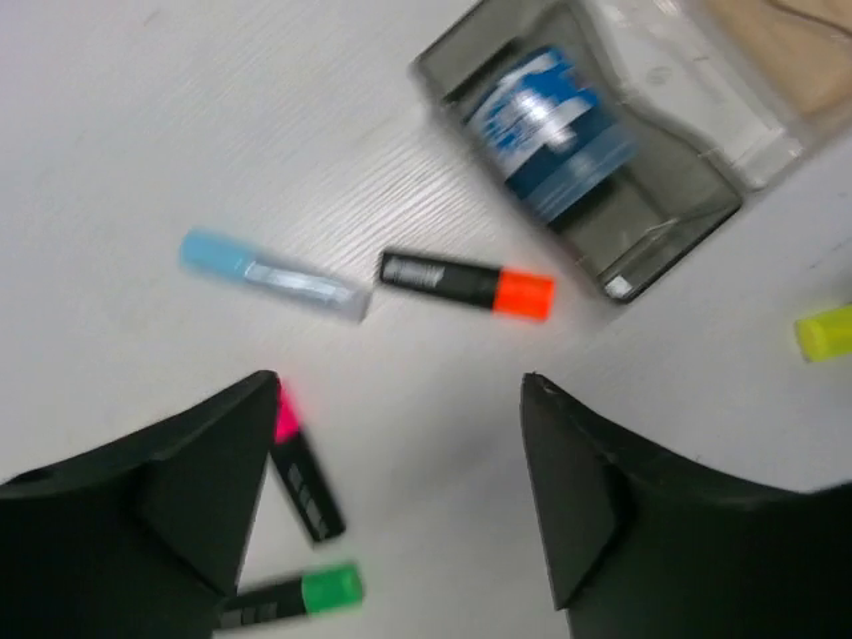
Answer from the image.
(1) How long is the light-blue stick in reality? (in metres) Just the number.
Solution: 0.124
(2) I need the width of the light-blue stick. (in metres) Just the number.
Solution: 0.022
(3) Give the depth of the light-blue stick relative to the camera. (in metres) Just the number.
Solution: 0.322
